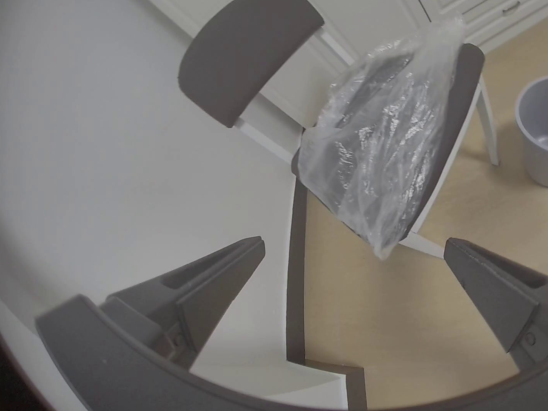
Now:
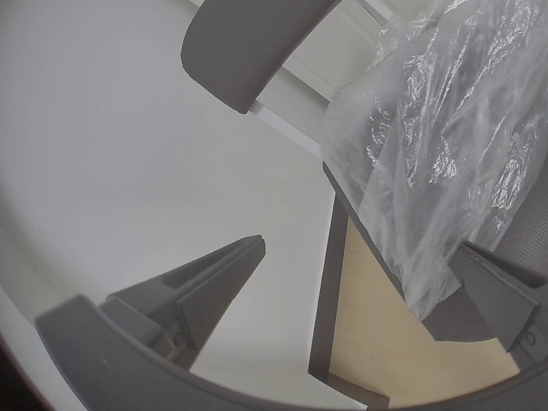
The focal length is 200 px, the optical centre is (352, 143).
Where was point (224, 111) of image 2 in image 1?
[192, 122]
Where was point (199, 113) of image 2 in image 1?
[169, 124]
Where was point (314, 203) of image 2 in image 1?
[276, 206]
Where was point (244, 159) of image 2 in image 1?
[212, 167]
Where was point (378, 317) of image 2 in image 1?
[341, 299]
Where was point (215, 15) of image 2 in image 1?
[209, 47]
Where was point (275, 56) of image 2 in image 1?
[257, 84]
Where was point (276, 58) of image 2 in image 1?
[256, 85]
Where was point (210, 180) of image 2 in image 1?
[183, 187]
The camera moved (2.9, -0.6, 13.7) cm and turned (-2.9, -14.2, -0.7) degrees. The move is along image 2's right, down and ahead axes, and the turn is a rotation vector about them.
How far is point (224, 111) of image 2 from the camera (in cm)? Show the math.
Match in image 1: (192, 122)
Lens distortion: too large to triangulate
Depth by eye ≈ 72.2 cm
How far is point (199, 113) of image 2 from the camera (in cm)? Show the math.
Match in image 1: (169, 124)
Lens distortion: too large to triangulate
Depth by eye ≈ 64.0 cm
